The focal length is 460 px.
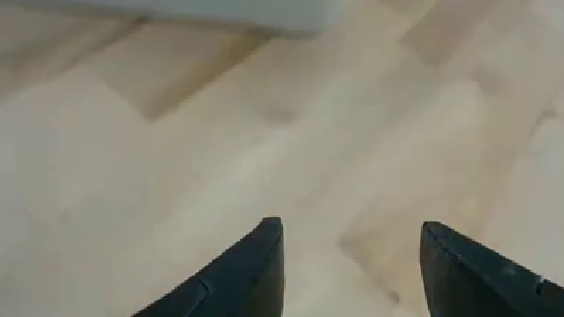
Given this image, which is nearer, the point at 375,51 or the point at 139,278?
the point at 139,278

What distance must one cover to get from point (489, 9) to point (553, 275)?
0.684 feet

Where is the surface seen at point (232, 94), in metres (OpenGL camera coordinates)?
(-0.024, 0.032, -0.231)

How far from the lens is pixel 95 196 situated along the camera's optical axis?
186 mm

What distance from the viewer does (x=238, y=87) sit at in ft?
0.770

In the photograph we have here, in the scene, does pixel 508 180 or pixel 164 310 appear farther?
pixel 508 180

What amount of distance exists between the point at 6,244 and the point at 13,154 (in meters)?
0.037

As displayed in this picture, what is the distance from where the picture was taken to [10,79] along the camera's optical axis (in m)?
0.202

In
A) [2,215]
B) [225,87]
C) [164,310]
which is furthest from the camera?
[225,87]

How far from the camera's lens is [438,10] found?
0.320 metres

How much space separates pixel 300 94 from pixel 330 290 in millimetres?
105

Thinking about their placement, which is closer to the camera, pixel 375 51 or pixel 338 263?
pixel 338 263

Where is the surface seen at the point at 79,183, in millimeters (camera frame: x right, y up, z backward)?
(-80, -10, -187)

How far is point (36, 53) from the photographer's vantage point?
0.212 meters

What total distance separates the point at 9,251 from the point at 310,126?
0.456 ft

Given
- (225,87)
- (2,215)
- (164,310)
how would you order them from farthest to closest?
(225,87)
(2,215)
(164,310)

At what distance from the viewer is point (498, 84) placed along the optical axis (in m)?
0.296

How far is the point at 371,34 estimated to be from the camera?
287mm

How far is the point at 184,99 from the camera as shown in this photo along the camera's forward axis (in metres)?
0.222

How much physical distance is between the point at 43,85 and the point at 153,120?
0.159ft

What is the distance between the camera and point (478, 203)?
9.39 inches

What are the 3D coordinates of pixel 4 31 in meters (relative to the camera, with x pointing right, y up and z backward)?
(-0.125, 0.057, -0.214)
